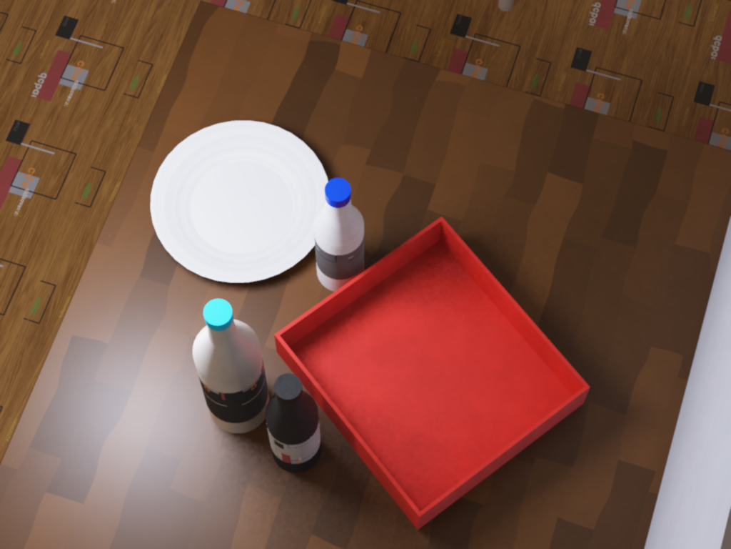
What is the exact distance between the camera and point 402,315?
196.4 cm

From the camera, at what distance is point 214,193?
6.661 ft

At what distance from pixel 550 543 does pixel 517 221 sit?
420 mm

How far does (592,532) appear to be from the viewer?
1.859 metres

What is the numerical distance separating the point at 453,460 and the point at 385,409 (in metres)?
0.104

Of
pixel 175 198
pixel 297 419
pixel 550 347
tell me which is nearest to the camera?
pixel 297 419

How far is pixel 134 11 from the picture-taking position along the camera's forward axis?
293.4 cm

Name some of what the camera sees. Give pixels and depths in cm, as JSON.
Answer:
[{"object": "bottle", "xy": [230, 369], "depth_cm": 172.3}]

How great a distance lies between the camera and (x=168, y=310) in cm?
197.0

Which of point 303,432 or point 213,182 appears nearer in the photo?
point 303,432

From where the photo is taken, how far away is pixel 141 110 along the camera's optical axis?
2.851m

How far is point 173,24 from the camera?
2923 mm

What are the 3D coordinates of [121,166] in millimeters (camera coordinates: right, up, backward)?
(-437, 192, -2806)

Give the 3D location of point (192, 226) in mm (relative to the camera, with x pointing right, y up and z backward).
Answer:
(-222, 61, -2010)

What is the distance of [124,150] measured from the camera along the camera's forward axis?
9.247 ft

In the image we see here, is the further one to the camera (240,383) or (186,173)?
(186,173)

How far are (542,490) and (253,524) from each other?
1.142 ft

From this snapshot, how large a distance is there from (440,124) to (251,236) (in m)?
0.295
